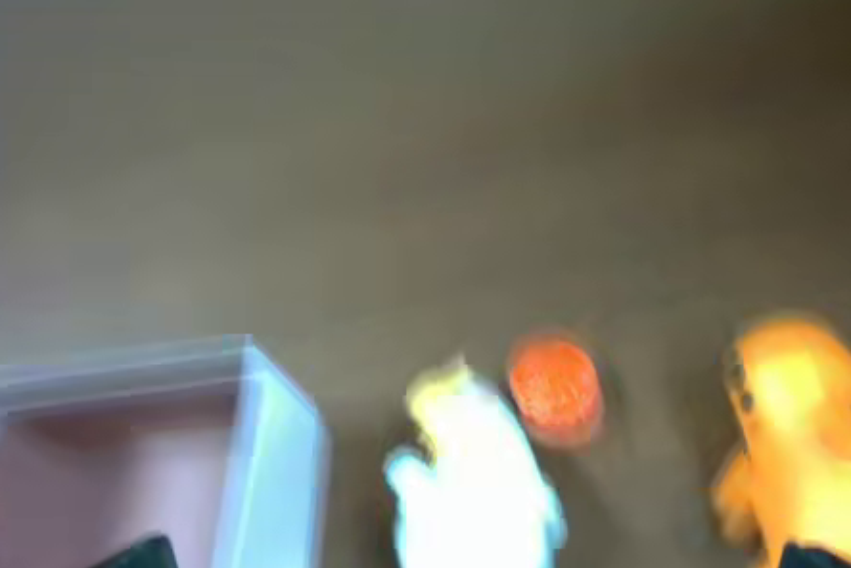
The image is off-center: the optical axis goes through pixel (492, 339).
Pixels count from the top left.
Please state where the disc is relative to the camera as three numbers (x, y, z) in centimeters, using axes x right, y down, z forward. 3.6, 2.7, 36.5
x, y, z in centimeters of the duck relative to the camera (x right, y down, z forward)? -0.8, 8.2, 30.5
